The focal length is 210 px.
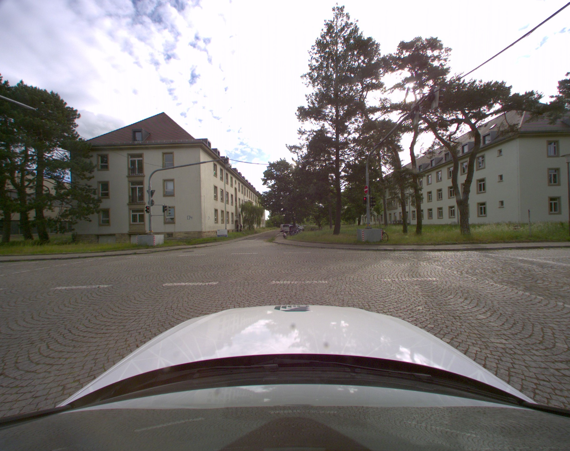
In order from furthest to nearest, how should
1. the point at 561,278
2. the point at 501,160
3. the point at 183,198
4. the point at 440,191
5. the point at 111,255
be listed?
the point at 440,191 > the point at 501,160 > the point at 183,198 > the point at 111,255 > the point at 561,278

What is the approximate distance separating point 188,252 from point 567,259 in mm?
17749

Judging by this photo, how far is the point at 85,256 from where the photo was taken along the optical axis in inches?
538

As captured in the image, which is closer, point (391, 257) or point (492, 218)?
point (391, 257)

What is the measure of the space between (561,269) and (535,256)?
336cm

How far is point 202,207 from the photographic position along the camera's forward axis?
27392 mm

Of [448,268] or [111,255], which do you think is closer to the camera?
[448,268]

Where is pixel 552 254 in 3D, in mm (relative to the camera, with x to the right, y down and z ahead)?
(11299, 1266, 9136)

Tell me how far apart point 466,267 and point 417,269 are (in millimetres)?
1695

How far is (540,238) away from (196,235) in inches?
1216

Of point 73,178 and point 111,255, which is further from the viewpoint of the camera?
point 73,178

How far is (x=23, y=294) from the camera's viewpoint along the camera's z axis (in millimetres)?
5290

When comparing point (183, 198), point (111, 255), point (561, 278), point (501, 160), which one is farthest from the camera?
point (501, 160)

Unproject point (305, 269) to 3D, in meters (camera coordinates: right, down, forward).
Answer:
(0.56, 1.51, 7.21)

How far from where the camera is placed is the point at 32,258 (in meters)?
13.0

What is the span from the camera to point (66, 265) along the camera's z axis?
960 centimetres

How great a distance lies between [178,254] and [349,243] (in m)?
11.3

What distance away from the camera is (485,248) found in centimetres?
1178

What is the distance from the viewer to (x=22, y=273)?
8032 mm

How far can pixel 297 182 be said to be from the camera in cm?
2136

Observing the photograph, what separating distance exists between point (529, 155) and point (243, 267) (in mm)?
38147

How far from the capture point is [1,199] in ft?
62.3

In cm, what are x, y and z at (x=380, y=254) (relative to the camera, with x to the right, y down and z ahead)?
(451, 144, 1051)
